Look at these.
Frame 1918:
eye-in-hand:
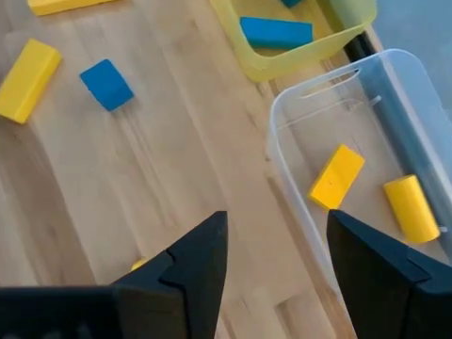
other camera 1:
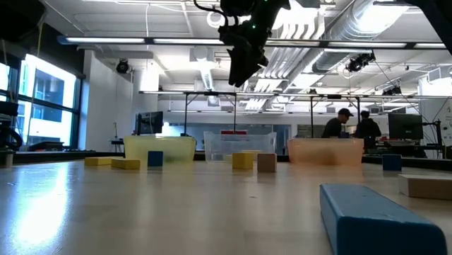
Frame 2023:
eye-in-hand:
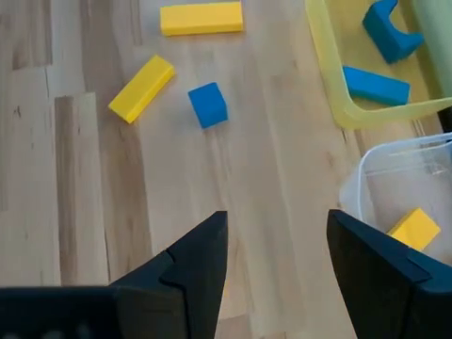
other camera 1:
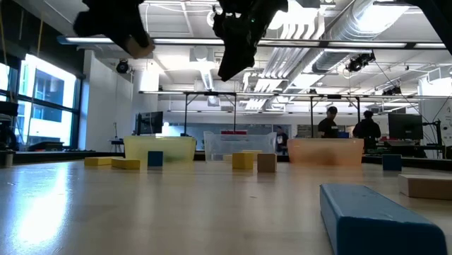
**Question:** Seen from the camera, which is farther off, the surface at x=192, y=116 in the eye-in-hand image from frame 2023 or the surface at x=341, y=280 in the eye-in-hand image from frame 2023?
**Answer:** the surface at x=192, y=116 in the eye-in-hand image from frame 2023

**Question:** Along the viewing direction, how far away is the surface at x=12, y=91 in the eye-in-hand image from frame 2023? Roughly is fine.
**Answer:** about 35 centimeters

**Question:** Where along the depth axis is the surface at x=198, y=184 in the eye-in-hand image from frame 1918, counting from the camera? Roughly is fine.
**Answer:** about 30 centimeters

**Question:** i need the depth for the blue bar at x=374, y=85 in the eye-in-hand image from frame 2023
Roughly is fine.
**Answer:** about 31 centimeters

